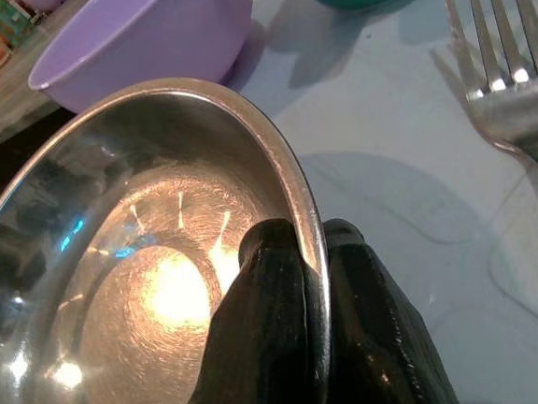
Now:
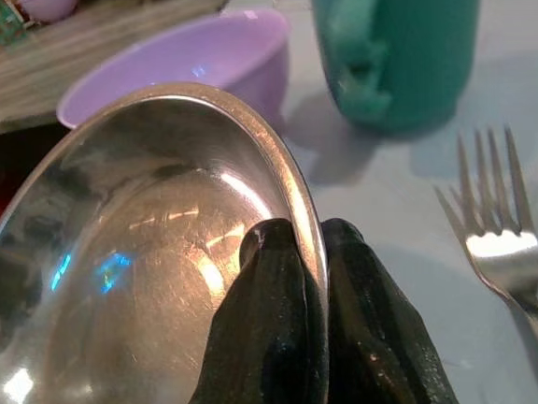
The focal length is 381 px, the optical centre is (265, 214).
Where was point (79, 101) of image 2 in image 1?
[52, 63]
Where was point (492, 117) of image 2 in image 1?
out of view
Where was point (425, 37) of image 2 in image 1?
out of view
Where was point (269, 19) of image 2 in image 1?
out of view
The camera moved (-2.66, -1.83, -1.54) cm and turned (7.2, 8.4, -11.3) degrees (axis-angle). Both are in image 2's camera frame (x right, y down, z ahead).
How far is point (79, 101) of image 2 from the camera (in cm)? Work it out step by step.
Match in image 1: (52, 63)
Lens distortion: small
Corrected for the turn = (52, 63) rotated by (-7.2, -8.4, 11.3) degrees = (17, 60)
Disparity in x = 17 - 79 = -62 px
Pixels from centre = 17 - 265 = -248 px
Depth = (focal length * move right - pixels from centre * move ahead) / disparity = (381 * (-2.66) - (-248) * (-1.54)) / (-62) = (-1013.46 - 381.92) / (-62) = -1395.38 / (-62) = 22.5 cm
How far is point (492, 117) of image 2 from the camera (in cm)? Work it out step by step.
Match in image 1: out of view, so can't triangulate
Depth: about 18.3 cm
